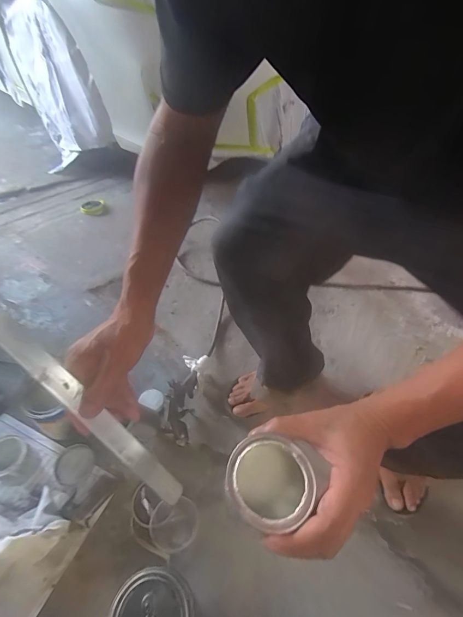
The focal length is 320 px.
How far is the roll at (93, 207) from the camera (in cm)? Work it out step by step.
Edge pixels: (80, 207), (106, 207)
True span ≈ 10.9 cm
Span in the image = 106 - 80 = 26 px
Depth = focal length * true span / span in the image = 320 * 10.9 / 26 = 134.2 cm
